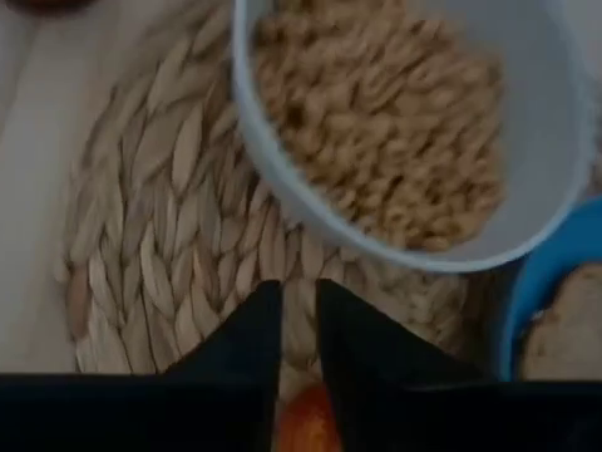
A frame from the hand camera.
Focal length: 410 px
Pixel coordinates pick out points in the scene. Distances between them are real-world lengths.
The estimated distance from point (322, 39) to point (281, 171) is 0.068 meters.
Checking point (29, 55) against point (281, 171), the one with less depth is point (281, 171).
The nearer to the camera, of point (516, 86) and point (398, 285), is point (516, 86).
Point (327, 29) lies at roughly 0.161 meters from the camera.
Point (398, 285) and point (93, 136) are 0.166 meters apart.
